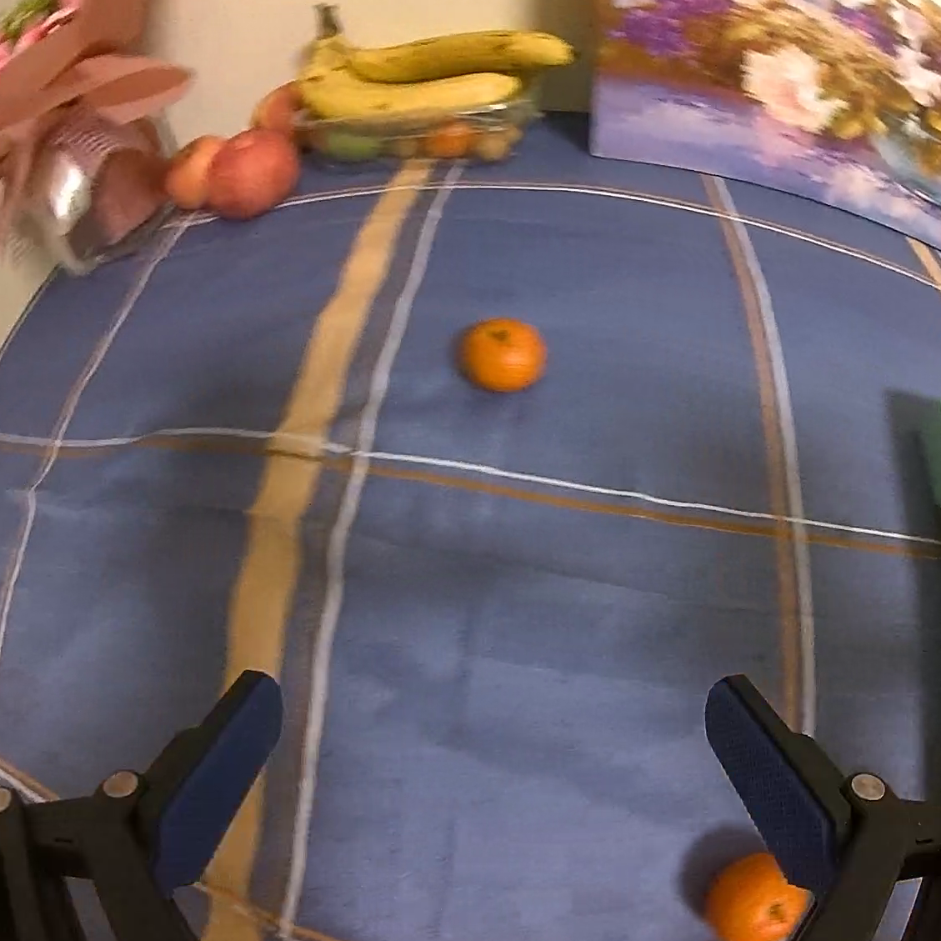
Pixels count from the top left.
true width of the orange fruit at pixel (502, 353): 3.8 centimetres.
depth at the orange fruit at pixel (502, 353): 21.4 centimetres.
